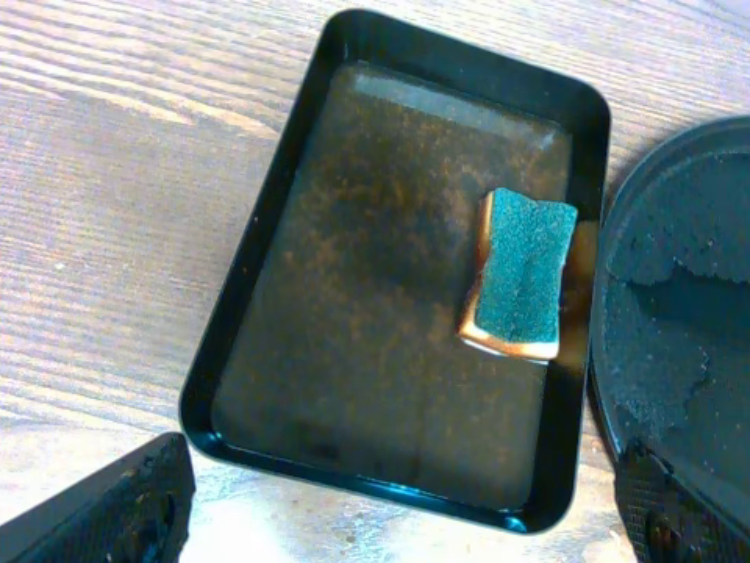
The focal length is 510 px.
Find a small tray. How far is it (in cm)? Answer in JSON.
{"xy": [355, 282], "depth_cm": 29.2}
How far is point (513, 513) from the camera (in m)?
0.264
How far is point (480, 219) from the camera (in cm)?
31.9
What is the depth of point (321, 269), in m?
0.290
